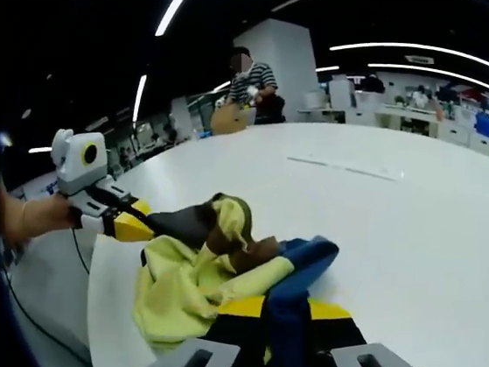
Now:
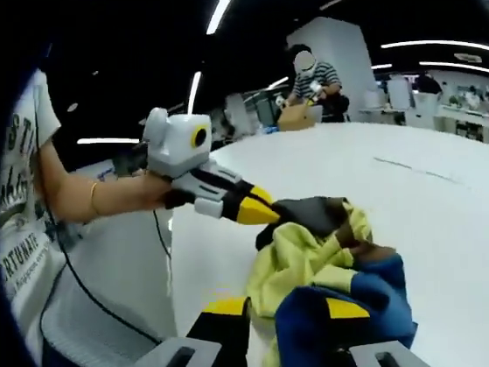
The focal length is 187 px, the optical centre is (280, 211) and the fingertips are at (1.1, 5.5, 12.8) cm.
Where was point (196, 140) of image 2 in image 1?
[85, 157]
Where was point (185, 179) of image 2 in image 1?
[79, 196]
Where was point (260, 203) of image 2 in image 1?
[135, 217]
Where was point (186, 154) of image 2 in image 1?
[79, 171]
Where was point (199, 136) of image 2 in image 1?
[88, 153]
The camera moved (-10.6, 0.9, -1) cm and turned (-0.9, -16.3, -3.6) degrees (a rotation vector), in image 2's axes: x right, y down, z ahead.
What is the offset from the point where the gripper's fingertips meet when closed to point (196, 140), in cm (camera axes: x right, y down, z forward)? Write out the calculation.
Same point in image 1: (85, 157)
Lens distortion: too large to triangulate
Estimated depth ≈ 18.7 cm
Right of the camera ≈ -9.7 cm
Down from the camera ≈ -8.2 cm
From the fingertips = (right, down, depth) − fingertips = (-9.7, -8.2, 18.7) − (1.1, 5.5, 12.8) = (-10.8, -13.7, 5.9) cm
Between the fingers? no
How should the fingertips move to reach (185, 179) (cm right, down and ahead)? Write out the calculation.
Same point in image 1: (79, 196)
Lens distortion: too large to triangulate
Estimated depth ≈ 19.9 cm
Right of the camera ≈ -11.3 cm
Down from the camera ≈ -3.9 cm
From the fingertips = (right, down, depth) − fingertips = (-11.3, -3.9, 19.9) − (1.1, 5.5, 12.8) = (-12.4, -9.4, 7.1) cm
Between the fingers? no
